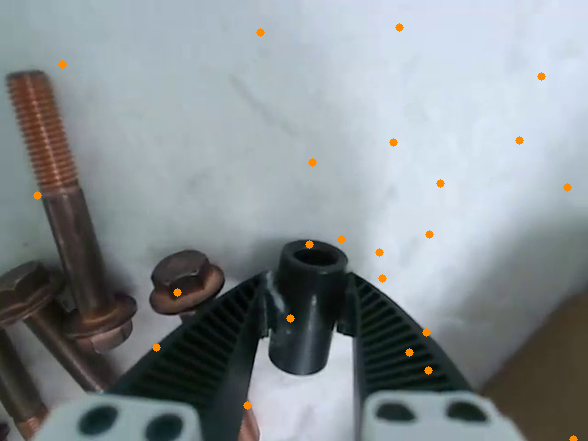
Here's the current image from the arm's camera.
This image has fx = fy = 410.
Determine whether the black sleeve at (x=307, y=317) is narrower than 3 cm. Yes
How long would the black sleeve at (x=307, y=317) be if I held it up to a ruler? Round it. 4 cm
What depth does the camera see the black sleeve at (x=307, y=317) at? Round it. 10 cm
